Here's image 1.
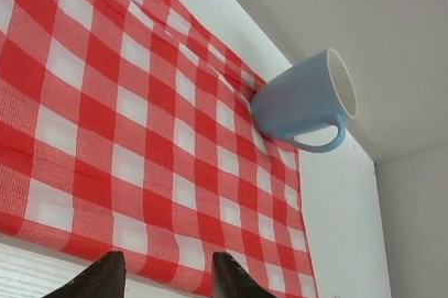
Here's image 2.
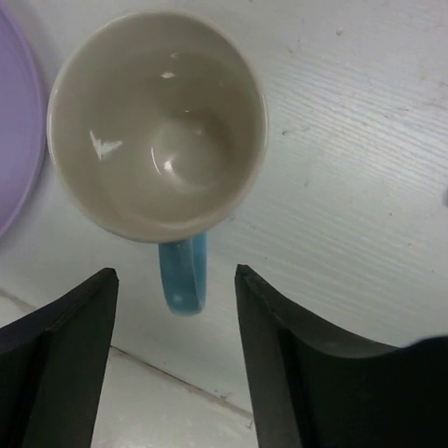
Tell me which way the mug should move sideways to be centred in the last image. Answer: right
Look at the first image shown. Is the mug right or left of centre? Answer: right
